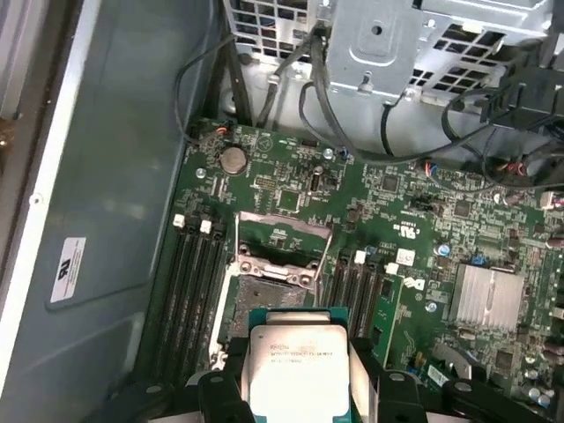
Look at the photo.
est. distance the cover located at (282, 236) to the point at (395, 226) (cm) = 8.7
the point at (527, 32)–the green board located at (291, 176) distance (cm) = 17.0
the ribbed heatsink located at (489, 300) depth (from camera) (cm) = 25.3
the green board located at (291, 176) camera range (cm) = 27.3
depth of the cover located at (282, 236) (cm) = 27.0
